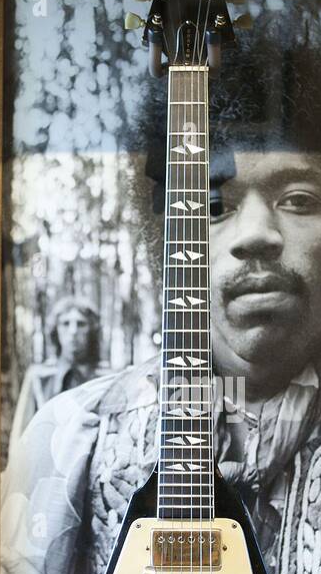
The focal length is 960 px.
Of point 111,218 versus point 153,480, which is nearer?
point 153,480

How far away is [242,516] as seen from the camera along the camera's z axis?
1192 millimetres

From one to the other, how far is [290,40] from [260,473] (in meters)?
0.61

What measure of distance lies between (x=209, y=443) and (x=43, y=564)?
0.34 meters

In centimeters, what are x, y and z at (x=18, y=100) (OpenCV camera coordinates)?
(-21, -26, 147)

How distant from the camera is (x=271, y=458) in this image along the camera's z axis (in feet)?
4.50

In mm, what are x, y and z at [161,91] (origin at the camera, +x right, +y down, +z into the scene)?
(2, -267, 1405)

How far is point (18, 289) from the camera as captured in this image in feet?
4.71

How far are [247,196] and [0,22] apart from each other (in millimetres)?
438

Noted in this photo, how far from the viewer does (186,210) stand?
1.30 metres

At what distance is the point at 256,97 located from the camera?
1.42m

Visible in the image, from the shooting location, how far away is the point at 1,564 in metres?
1.38

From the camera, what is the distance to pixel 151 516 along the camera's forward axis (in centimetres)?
118

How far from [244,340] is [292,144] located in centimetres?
29

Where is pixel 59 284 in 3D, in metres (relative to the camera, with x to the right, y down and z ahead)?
(-0.15, 0.00, 1.43)

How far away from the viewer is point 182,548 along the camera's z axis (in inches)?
45.8

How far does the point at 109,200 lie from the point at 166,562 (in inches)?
21.3

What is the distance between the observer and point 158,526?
3.85 ft

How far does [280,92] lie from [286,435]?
486 mm
